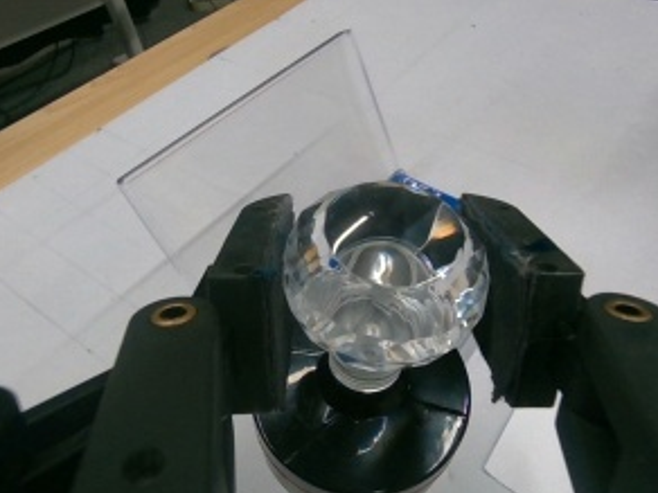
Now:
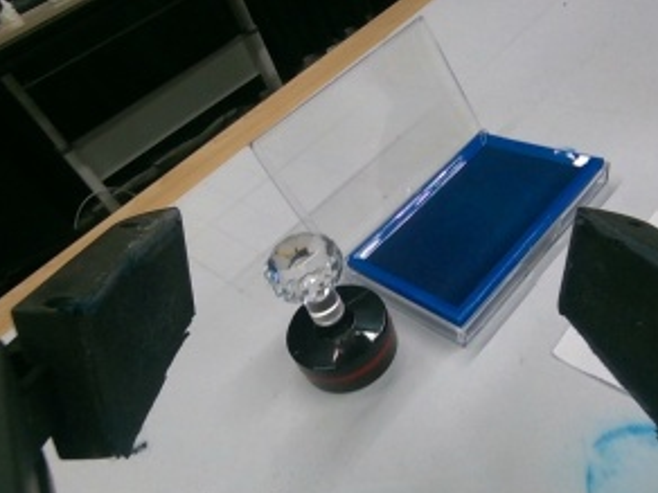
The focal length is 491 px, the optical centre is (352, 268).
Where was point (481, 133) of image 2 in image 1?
[398, 174]
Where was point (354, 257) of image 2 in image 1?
hidden
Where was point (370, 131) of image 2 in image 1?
[279, 166]
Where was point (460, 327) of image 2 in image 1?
hidden
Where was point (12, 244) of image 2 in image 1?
out of view
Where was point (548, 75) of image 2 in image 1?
[462, 107]
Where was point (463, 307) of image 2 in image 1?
hidden
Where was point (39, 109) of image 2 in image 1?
out of view
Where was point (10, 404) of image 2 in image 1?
on the gripper
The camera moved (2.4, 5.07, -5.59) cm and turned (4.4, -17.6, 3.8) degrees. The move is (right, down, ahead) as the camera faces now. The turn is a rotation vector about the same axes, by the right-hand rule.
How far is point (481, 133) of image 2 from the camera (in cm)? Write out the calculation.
In image 1: (398, 174)
Lens distortion: small
Without the rotation = (398, 174) rotated by (-4.4, 17.6, -3.8) degrees = (552, 199)
Shift in x = 552 − 481 = 71 px
Pixels from centre = 552 − 352 = 200 px
Depth = (focal length × move right − pixels from centre × move ahead) / shift = (491 × 2.4 − 200 × (-5.59)) / 71 = (1178.4 − (-1118)) / 71 = 2296.4 / 71 = 32.3 cm
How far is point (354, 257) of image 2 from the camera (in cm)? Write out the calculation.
In image 1: hidden, so can't triangulate
Depth by eye ≈ 28.0 cm
